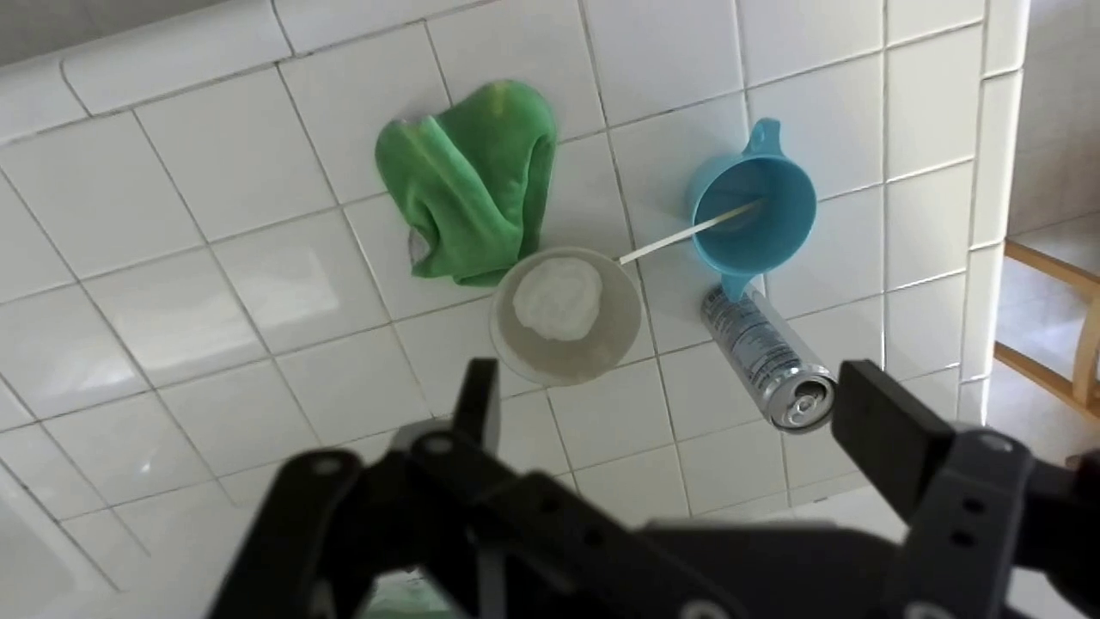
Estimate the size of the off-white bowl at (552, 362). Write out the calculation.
Physical size: about 13.0 cm
Opposite edges: (490, 316), (641, 316)
Size in pixels = 641 - 490 = 151 px
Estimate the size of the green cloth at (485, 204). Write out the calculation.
Physical size: about 13.2 cm
Opposite edges: (453, 105), (507, 269)
Size in pixels = sqrt((507 - 453)^2 + (269 - 105)^2) = 173 px
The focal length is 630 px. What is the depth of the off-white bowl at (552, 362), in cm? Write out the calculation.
Depth = focal length * physical size / size in pixels = 630 * 13.0 / 151 = 54.2 cm
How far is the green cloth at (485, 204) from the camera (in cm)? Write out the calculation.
Depth = focal length * physical size / size in pixels = 630 * 13.2 / 173 = 48.1 cm
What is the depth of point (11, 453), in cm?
58.4
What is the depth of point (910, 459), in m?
0.129
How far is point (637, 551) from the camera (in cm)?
8.0
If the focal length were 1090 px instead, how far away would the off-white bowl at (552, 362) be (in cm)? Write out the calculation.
Depth = focal length * physical size / size in pixels = 1090 * 13.0 / 151 = 93.8 cm
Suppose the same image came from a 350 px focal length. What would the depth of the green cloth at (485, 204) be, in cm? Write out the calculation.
Depth = focal length * physical size / size in pixels = 350 * 13.2 / 173 = 26.7 cm
